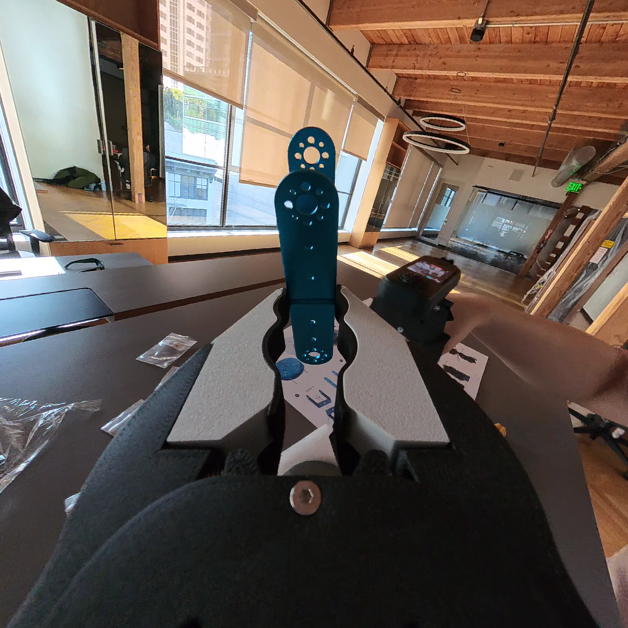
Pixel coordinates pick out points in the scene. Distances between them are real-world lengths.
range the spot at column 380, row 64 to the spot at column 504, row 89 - 2.05 m.
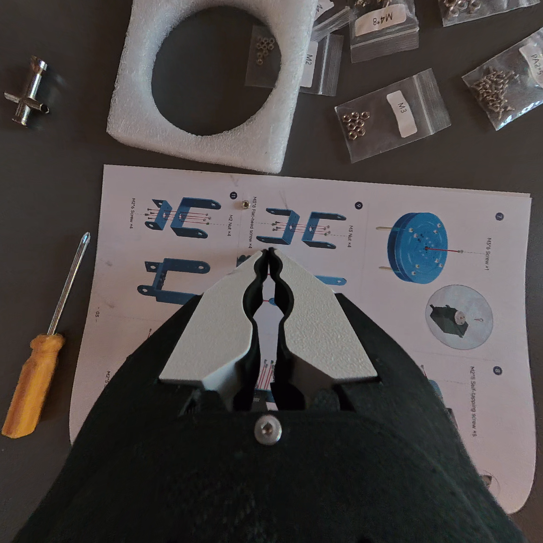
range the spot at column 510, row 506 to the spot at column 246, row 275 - 0.22 m.
